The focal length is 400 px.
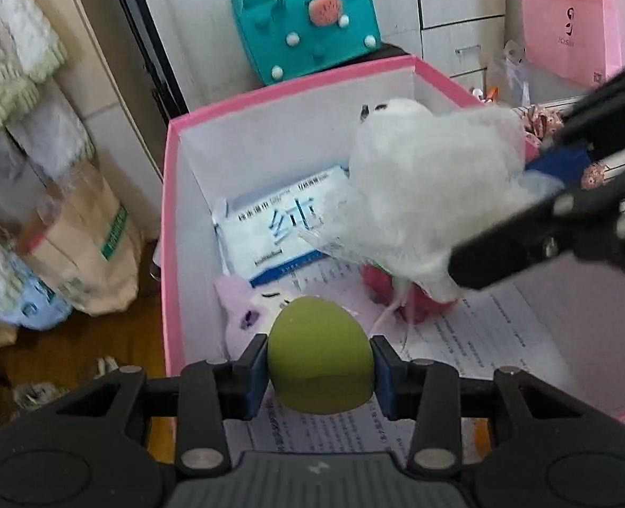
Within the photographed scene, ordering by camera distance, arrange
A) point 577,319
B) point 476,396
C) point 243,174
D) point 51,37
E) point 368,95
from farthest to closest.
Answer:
point 51,37 → point 243,174 → point 368,95 → point 577,319 → point 476,396

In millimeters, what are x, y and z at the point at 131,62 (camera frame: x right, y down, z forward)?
(-546, -574, 1004)

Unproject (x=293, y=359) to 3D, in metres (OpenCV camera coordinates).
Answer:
(-0.007, 0.036, 0.132)

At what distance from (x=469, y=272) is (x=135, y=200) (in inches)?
49.28

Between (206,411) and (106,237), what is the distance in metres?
0.980

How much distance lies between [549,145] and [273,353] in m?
0.138

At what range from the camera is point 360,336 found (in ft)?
0.441

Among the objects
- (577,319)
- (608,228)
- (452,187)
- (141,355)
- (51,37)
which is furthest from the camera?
(141,355)

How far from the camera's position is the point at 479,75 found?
1.154 m

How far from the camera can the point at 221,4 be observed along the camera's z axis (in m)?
0.781

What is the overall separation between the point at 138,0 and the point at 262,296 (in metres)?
0.626

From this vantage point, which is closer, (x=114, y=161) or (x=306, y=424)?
(x=306, y=424)

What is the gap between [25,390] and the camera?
94.9cm

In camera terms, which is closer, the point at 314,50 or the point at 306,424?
the point at 306,424

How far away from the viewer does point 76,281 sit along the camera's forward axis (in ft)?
2.791

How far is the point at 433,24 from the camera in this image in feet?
3.213

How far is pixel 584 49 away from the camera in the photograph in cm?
70.0

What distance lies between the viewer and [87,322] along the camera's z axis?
3.810 ft

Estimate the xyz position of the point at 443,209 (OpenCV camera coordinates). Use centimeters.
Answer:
(4.2, -1.4, 12.1)

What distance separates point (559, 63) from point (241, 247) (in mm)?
1003

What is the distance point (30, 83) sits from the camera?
0.663m

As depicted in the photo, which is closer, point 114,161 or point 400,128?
point 400,128

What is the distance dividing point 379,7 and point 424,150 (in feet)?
3.335
